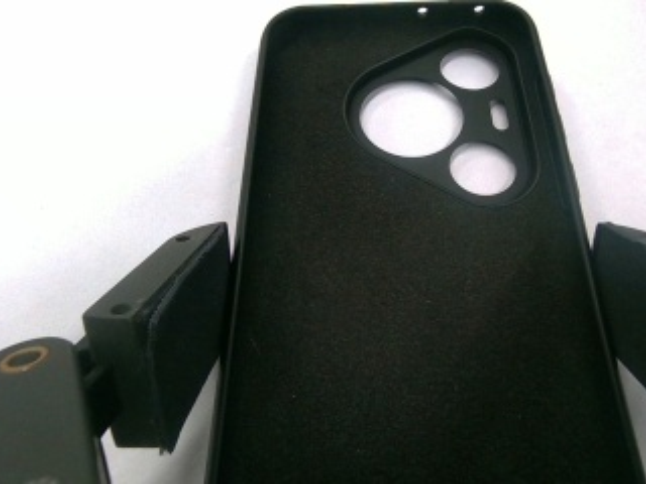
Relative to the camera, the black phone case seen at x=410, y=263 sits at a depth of 9 cm.
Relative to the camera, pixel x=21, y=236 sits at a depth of 12 cm.
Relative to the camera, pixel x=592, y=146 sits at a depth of 11 cm.
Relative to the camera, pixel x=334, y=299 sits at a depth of 9 cm.
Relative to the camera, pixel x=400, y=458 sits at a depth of 7 cm.
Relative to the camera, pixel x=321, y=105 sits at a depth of 11 cm.
